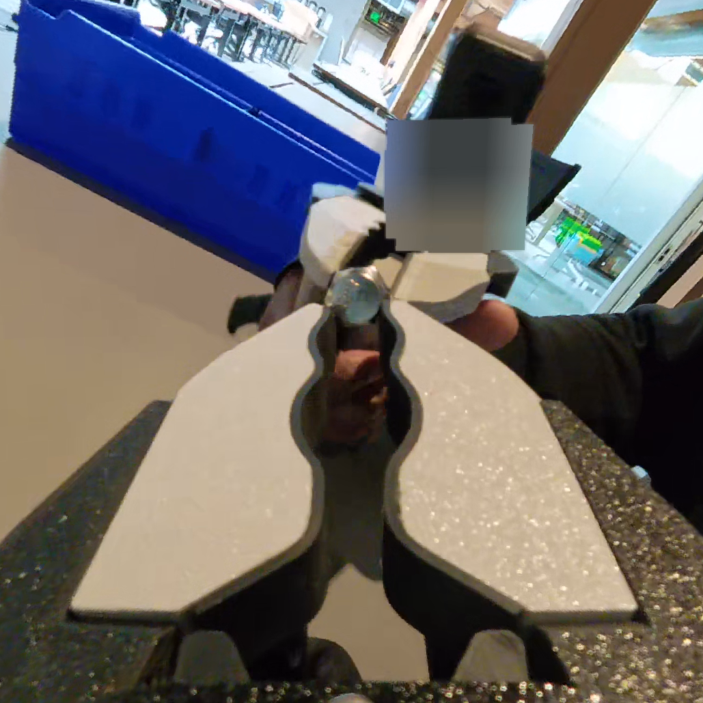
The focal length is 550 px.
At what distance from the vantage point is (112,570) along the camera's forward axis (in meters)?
0.07

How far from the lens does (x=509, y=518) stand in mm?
75

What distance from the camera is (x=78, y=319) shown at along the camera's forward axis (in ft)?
0.92

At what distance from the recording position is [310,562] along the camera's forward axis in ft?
0.23

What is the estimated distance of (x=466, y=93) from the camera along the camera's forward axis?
25.0 cm

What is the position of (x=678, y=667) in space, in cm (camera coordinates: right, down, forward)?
(3.5, 3.4, 5.8)

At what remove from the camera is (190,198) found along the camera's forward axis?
42.8 cm

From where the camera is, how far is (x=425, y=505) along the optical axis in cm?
7.7

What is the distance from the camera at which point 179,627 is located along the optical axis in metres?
0.06

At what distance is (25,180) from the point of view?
370 millimetres
